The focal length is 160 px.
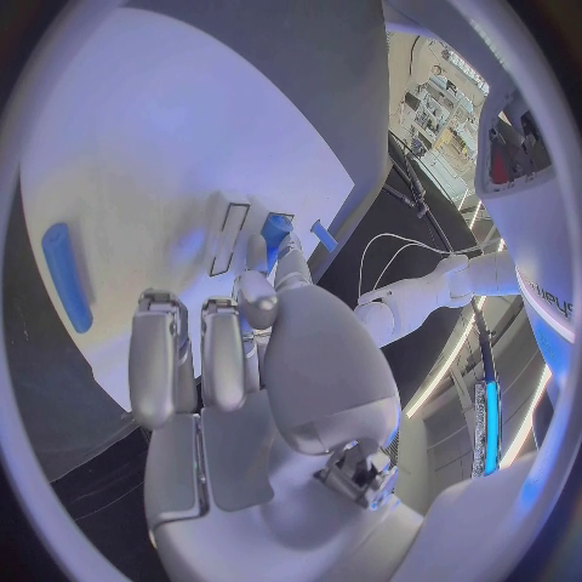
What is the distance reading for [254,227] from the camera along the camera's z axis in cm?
12.6

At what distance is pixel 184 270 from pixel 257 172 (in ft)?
0.274

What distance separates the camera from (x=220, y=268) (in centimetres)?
13.0

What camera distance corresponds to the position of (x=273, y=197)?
142 mm

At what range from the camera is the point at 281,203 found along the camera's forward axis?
157 mm

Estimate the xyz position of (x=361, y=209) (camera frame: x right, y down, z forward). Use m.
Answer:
(0.257, -0.218, 0.488)

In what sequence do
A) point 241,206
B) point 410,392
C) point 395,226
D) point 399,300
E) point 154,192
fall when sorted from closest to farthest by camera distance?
1. point 154,192
2. point 241,206
3. point 399,300
4. point 395,226
5. point 410,392

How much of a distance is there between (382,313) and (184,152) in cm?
38.6

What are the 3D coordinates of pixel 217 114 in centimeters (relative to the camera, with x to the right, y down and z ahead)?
(-3.6, -7.4, 6.2)

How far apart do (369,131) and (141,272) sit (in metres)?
0.308

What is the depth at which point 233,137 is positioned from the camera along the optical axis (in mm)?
78

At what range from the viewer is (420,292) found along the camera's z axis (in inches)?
12.71

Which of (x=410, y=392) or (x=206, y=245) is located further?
(x=410, y=392)

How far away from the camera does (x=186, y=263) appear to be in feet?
0.365

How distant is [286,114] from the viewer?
91 millimetres

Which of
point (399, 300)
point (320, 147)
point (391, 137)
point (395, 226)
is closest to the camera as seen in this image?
point (320, 147)

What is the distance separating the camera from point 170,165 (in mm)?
61

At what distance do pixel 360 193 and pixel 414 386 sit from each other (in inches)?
42.36

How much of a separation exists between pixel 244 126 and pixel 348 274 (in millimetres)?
760

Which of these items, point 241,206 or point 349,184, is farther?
point 349,184

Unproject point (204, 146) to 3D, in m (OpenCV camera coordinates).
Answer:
(-0.044, -0.063, 0.069)

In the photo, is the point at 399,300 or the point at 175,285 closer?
the point at 175,285
